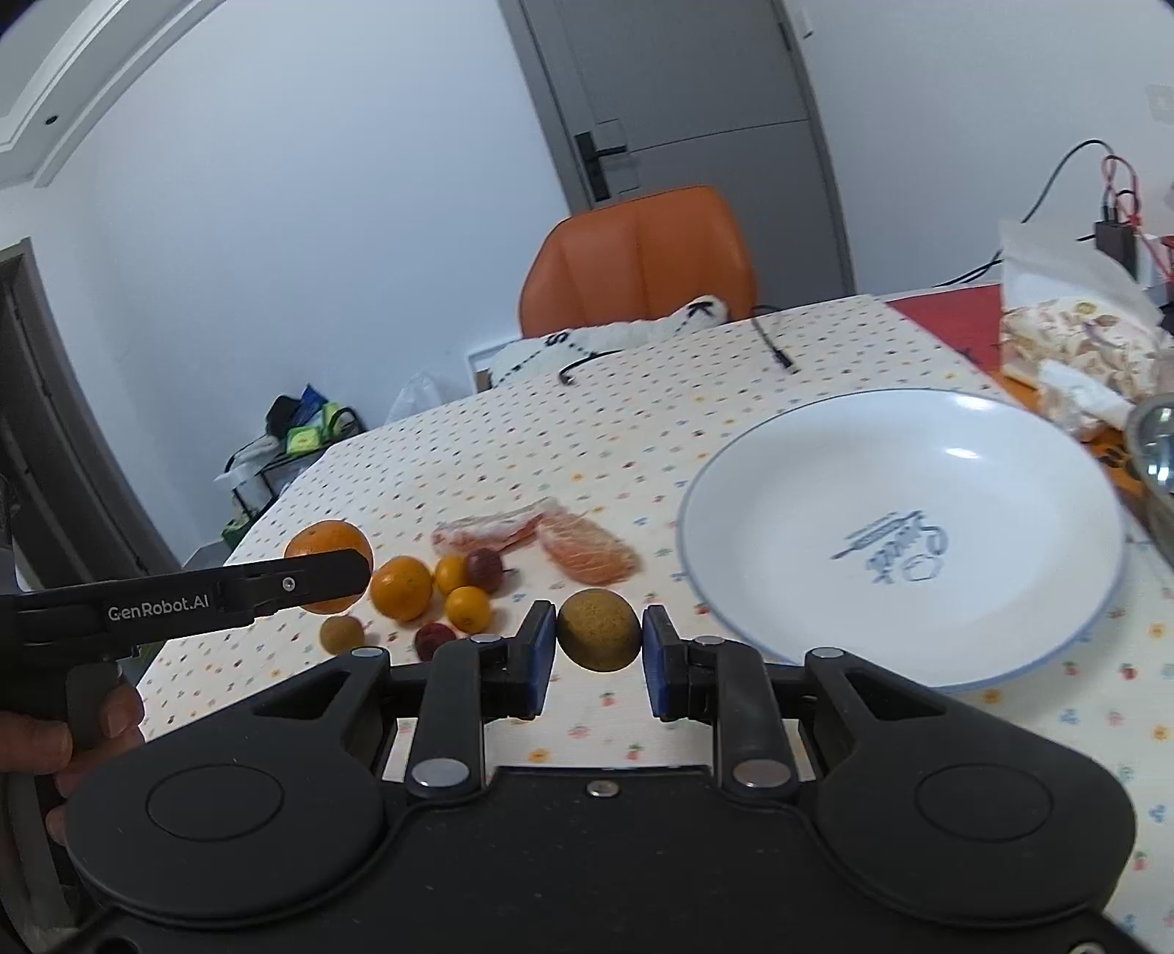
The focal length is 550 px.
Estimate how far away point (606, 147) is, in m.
1.491
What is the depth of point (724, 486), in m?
0.270
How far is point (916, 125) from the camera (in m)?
0.908
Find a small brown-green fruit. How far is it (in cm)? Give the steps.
Location: (598, 627)
Edges: (599, 588), (599, 672)
Span in pixels = 672 - 588 = 84 px
Physical span ≈ 2.1 cm
Depth = focal length × physical span / span in pixels = 550 × 2.1 / 84 = 13.8 cm
